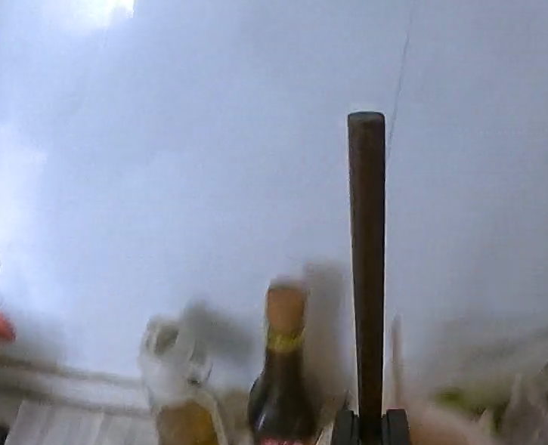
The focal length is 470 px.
The spot at (x=185, y=401): how much farther than the spot at pixel (x=314, y=57) (cm)?
Answer:
8.2
What is the distance between the camera and the spot at pixel (x=291, y=117) (cm)?
Answer:
33.0
What's the camera depth reading for the spot at pixel (x=15, y=66) (cm)?
Answer:
32.6
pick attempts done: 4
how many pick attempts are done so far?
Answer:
4 pick attempts are done.
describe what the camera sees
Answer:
A dark upright stick-like object is in front of a pale wall, with a dark capped bottle and a clear container of amber liquid blurred behind it.
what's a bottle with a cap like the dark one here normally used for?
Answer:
Storing and pouring liquids
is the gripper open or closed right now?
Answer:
It looks closed, with the jaws gripping a dark stick-like object.
how far is the soy sauce bottle at (x=283, y=386) from the spot at (x=185, y=401) in real life
I need it in cm.
Answer:
9.2
